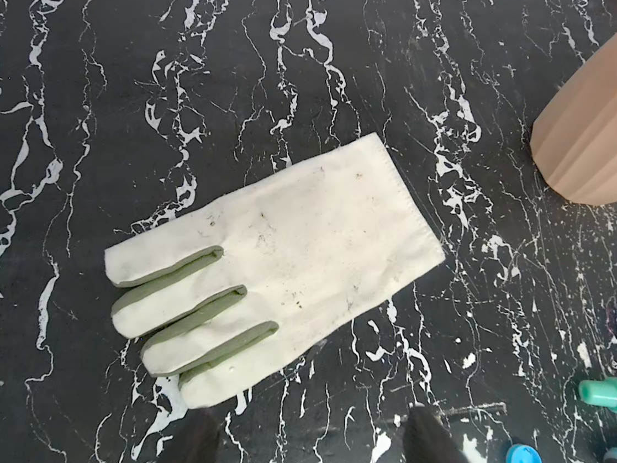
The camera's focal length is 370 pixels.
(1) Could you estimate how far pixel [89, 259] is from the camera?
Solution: 0.289 metres
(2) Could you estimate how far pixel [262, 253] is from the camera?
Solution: 0.300 metres
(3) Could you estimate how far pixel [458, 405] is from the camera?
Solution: 0.302 metres
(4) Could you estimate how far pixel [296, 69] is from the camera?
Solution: 0.364 metres
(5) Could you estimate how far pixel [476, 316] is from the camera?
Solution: 0.324 metres
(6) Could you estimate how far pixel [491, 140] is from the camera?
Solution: 0.377 metres
